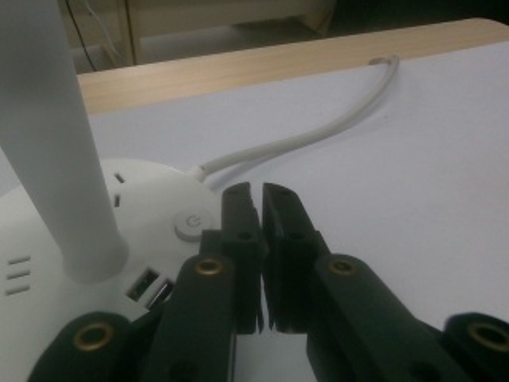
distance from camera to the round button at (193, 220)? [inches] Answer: Approximately 5.6 in.
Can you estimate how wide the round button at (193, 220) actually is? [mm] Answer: I'd put it at 15 mm.
